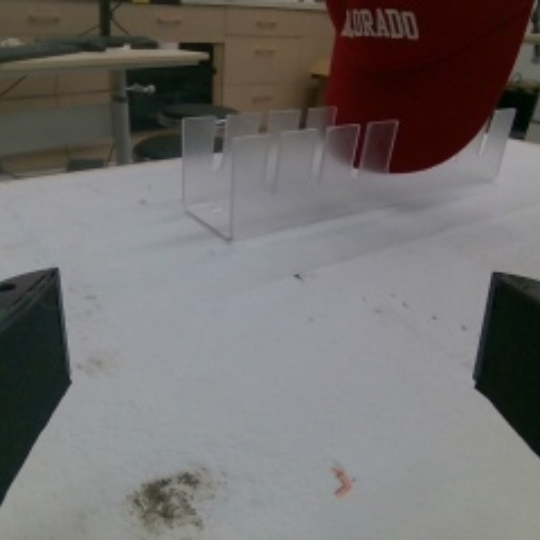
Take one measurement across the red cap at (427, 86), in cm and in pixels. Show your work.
Physical size ≈ 12.5 cm
Opposite edges: (329, 86), (502, 86)
Apparent size = 502 - 329 = 173 px
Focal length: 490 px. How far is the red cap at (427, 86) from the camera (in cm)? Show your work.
Distance = focal length × physical size / apparent size = 490 × 12.5 / 173 = 35.4 cm
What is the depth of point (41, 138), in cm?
190.5
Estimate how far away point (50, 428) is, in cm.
17.7
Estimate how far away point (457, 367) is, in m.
0.21
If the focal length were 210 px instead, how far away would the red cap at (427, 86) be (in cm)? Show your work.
Distance = focal length × physical size / apparent size = 210 × 12.5 / 173 = 15.2 cm
